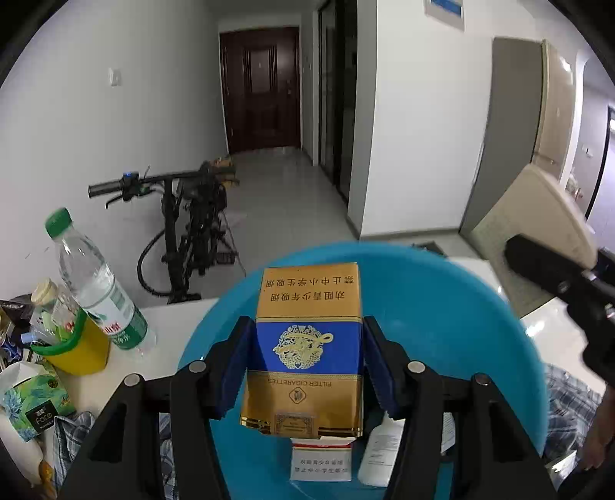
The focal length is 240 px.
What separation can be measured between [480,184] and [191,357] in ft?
6.494

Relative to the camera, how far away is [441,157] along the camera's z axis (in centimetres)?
130.5

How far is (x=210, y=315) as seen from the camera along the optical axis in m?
0.197

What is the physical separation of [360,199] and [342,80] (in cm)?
123.9

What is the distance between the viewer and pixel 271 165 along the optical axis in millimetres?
2994

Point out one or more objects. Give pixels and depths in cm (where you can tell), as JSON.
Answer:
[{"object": "tissue pack", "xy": [30, 400]}, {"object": "white box", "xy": [538, 219]}, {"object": "green cap", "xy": [59, 223]}, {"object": "bicycle", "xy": [188, 227], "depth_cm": 101.5}, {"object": "blue plastic basin", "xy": [480, 307], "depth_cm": 21.4}]

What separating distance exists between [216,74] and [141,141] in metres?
2.539

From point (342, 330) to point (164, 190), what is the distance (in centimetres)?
66.5

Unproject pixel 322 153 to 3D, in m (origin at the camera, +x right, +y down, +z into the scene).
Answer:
(0.189, -1.361, 2.814)

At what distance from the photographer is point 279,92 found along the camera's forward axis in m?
3.018

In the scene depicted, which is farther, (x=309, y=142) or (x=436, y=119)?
(x=309, y=142)

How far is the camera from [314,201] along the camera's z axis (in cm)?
215.6

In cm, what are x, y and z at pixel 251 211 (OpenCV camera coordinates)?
(-49.6, -41.9, 200.9)

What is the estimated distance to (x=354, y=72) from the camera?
1.437 meters

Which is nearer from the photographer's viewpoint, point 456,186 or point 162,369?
point 162,369

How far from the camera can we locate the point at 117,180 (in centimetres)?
43.7

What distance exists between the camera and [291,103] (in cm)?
317.8

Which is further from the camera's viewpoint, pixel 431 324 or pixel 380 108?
pixel 380 108
